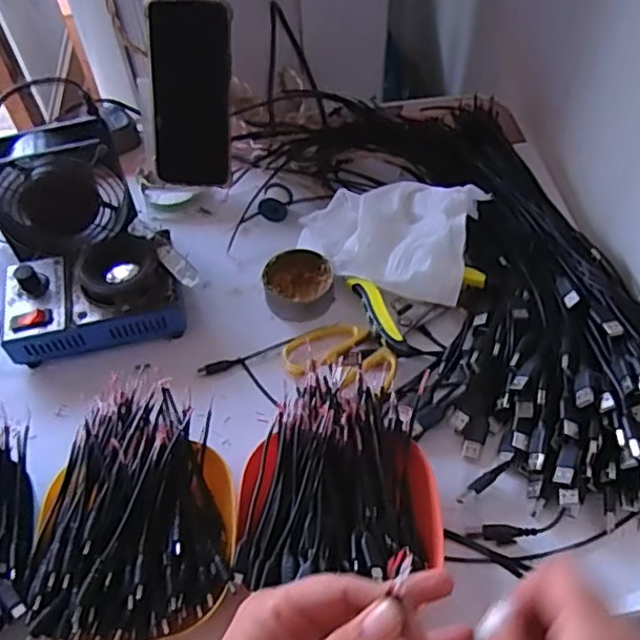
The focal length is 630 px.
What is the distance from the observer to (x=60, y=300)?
21.65 inches

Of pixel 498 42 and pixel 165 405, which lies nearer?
pixel 165 405

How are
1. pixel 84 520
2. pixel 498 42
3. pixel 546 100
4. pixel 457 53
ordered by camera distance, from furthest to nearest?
1. pixel 457 53
2. pixel 498 42
3. pixel 546 100
4. pixel 84 520

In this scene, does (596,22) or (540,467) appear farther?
(596,22)

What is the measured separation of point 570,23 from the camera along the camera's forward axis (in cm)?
63.8

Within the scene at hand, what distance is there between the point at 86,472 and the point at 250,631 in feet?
0.67

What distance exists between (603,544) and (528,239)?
270 mm

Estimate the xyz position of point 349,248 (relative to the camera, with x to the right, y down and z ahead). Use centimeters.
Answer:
(2.6, -6.2, 56.3)

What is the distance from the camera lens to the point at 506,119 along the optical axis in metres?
0.71

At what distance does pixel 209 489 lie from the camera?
1.437 feet

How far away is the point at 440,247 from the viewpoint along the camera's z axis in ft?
1.82

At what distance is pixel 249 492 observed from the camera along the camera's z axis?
0.43 metres

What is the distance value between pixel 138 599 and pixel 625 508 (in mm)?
336

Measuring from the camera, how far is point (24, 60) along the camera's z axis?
4.326ft

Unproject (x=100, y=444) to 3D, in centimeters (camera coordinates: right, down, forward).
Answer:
(-15.5, 8.8, 43.6)

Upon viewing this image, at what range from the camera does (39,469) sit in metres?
0.46

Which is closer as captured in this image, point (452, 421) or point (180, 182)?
point (452, 421)

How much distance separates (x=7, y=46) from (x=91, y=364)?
1014 mm

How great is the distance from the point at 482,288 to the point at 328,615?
1.136 ft

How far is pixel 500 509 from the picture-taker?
0.45 metres

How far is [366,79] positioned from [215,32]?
0.25 m

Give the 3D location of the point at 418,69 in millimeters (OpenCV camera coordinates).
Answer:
(179, -452, 1185)

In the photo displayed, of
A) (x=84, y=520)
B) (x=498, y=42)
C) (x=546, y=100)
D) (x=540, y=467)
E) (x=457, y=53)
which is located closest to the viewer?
(x=84, y=520)
